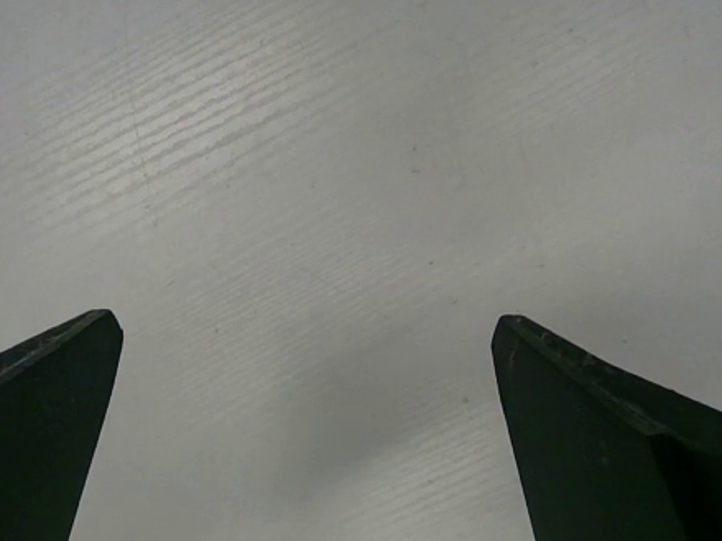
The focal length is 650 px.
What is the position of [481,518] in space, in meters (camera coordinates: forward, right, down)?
(0.260, 0.048, 0.099)

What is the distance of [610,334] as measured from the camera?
0.249 meters

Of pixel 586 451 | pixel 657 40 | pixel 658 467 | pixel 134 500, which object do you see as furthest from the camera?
pixel 134 500

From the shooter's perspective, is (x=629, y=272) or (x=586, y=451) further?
(x=629, y=272)

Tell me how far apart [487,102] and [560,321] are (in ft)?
0.287

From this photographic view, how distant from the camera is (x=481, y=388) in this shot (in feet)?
0.833

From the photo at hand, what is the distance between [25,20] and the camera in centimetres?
24.5

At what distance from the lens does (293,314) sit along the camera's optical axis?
0.254 m

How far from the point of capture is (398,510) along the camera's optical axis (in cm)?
26.1

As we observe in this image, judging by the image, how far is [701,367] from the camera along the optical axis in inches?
9.82

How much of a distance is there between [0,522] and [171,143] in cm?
17.7

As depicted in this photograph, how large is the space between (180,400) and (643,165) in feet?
0.661

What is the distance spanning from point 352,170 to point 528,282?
79 mm

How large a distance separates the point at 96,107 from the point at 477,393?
18.8cm

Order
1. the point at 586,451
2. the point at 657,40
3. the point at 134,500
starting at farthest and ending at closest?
the point at 134,500 → the point at 657,40 → the point at 586,451

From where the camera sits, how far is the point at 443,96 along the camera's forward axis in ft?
0.793

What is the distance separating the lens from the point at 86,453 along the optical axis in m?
0.130

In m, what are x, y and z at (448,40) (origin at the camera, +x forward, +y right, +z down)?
(0.239, 0.032, -0.086)

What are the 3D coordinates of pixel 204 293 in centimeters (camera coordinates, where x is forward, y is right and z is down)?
(25.4, -6.2, 0.9)

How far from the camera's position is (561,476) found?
0.110 meters

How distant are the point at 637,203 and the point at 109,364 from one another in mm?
194

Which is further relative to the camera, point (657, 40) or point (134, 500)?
point (134, 500)
